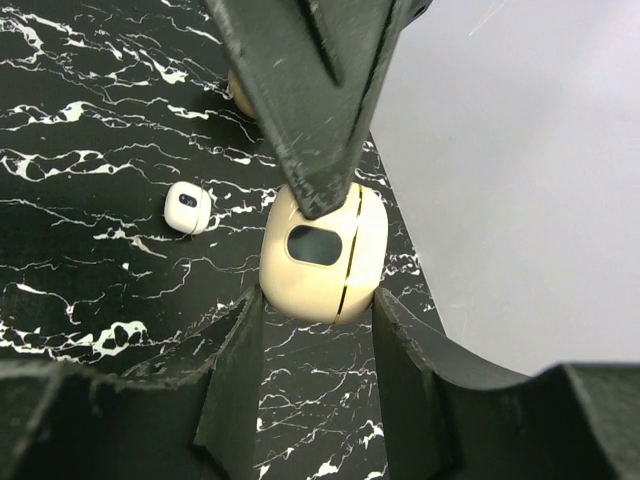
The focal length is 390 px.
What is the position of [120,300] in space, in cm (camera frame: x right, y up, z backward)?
(-17.4, -4.8, -33.2)

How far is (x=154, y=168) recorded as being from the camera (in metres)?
0.40

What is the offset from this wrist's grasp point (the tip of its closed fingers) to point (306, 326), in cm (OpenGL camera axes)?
(-1.9, -7.9, -31.9)

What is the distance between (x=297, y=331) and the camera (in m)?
0.46

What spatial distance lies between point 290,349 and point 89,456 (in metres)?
0.41

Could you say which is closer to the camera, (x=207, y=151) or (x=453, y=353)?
(x=453, y=353)

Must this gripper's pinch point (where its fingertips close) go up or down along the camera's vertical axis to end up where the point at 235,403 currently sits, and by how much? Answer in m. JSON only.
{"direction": "down", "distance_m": 0.020}

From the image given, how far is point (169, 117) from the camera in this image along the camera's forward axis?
1.452 ft

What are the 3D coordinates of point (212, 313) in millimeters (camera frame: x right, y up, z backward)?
(-110, -69, -388)

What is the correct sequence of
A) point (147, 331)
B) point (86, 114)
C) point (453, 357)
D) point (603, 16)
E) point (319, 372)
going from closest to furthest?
point (453, 357), point (147, 331), point (86, 114), point (319, 372), point (603, 16)

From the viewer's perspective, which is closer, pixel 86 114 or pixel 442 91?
pixel 86 114

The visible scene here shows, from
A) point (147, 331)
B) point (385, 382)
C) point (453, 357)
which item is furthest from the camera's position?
point (147, 331)

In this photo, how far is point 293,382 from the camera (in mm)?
423

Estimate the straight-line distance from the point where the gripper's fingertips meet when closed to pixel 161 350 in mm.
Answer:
248

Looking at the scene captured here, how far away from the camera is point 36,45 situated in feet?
1.20

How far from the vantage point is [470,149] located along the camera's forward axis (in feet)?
2.11

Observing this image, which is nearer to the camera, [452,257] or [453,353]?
[453,353]

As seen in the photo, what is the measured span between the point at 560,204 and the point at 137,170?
553mm

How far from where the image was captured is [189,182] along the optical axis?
406mm

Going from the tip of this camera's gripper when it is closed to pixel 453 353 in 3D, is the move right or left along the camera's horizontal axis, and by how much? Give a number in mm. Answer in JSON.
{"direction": "right", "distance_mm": 29}

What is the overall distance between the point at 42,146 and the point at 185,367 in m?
0.35

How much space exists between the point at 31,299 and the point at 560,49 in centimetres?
68.7

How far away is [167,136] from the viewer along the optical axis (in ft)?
1.41

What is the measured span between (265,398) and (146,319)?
0.14 m

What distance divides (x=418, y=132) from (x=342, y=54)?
25.54 inches

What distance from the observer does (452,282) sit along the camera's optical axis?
2.220 feet

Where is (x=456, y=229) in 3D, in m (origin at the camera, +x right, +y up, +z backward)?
(0.226, 0.025, -0.666)
